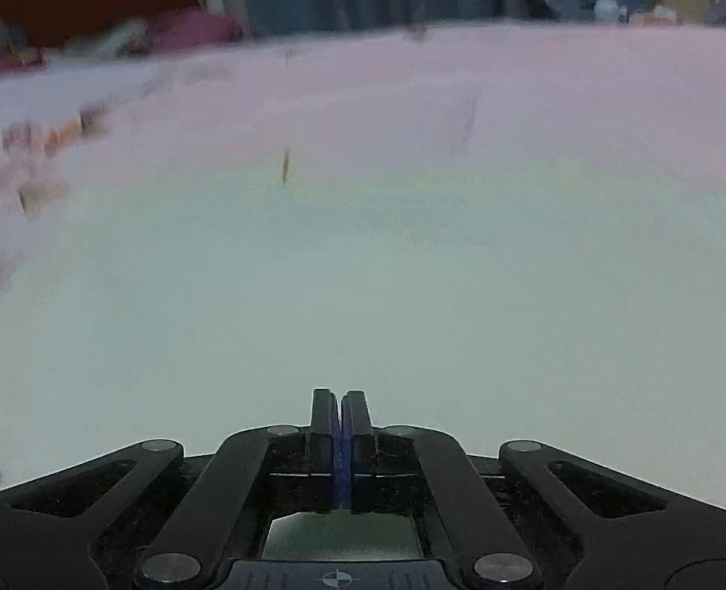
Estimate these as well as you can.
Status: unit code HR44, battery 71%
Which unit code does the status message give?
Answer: HR44
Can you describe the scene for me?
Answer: A black gripper with its jaws together points out over a broad pale surface that looks greenish nearby and pinkish further off. There are some blurry brown and orange patches on the left. Beyond the far edge is a blurred background with dark, blue and reddish areas.
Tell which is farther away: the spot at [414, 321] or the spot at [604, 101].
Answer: the spot at [604, 101]
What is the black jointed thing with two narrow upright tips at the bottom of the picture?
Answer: A robot gripper
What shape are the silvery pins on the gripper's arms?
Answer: Round
